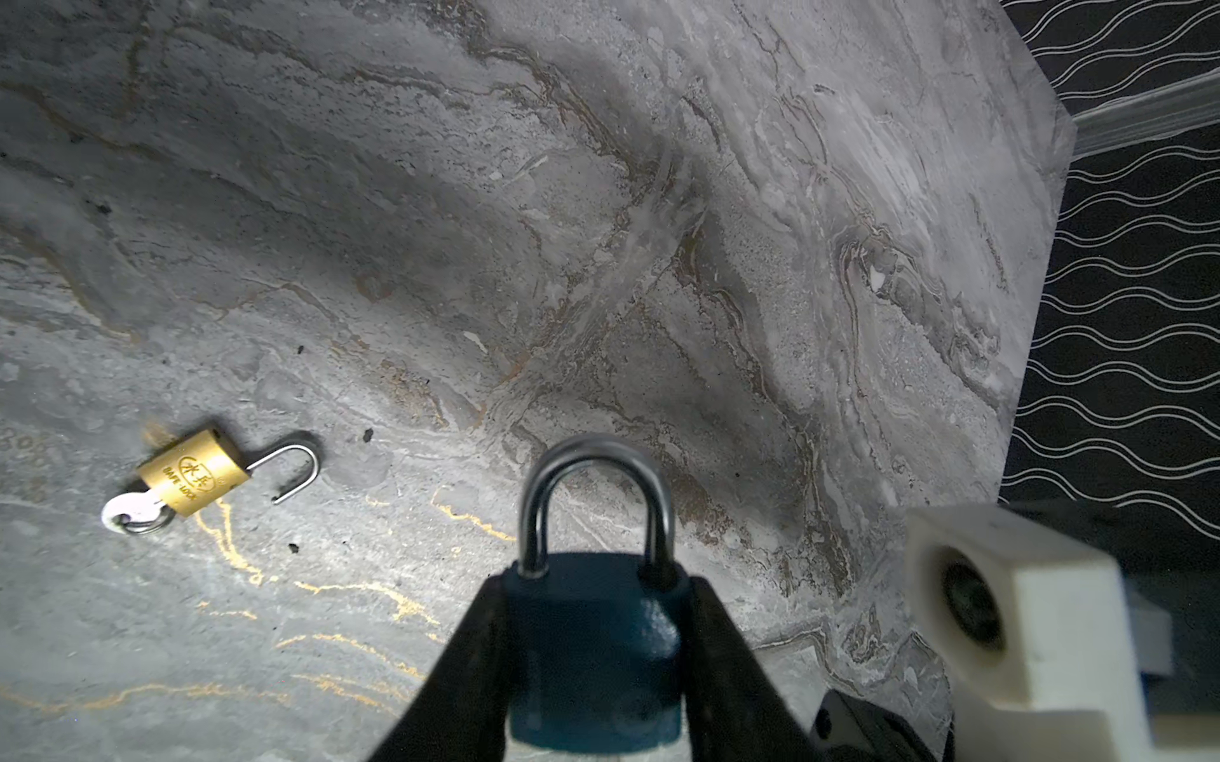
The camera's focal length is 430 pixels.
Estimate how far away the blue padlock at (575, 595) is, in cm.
8.3
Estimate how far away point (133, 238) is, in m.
0.16
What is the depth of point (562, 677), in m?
0.07
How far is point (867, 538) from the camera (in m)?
0.37
